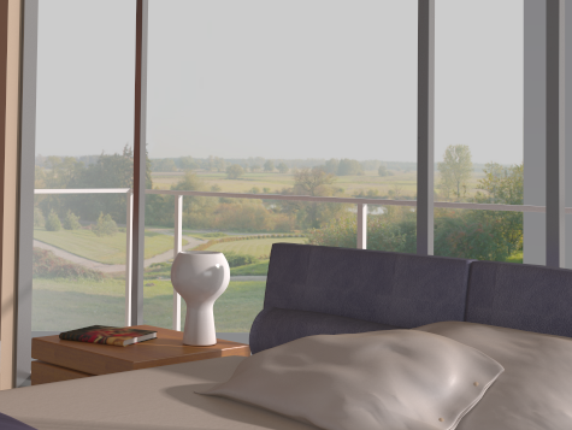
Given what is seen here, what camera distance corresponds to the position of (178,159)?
22652 millimetres

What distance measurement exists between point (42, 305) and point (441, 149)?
914 cm

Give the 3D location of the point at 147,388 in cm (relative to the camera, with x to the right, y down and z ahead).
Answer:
(-41, 51, 322)

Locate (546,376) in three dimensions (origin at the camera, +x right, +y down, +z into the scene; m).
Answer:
(0.64, 0.40, 2.76)

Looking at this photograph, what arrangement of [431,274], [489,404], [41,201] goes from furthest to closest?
[41,201]
[431,274]
[489,404]

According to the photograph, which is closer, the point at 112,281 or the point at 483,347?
the point at 483,347

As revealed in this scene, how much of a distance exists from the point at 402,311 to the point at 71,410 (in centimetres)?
112

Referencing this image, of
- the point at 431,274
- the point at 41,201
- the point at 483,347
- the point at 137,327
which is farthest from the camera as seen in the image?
the point at 41,201

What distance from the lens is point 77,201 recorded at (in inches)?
883

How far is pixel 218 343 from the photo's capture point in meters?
4.06

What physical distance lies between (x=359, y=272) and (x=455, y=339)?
65cm

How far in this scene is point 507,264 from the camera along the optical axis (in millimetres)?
3239

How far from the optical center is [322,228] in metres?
23.1

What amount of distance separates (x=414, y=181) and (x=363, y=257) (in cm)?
1987

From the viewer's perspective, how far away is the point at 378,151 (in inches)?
912

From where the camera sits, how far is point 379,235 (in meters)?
23.3

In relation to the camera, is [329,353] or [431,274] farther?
[431,274]

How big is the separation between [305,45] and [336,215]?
12.2 feet

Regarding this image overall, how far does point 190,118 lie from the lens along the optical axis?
22645 millimetres

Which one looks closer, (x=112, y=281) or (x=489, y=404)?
(x=489, y=404)

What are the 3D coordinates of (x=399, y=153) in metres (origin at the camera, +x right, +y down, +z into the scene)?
(2.43, -1.33, 23.23)

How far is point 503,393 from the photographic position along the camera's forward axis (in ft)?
9.04

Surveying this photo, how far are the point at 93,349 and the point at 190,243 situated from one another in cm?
1897
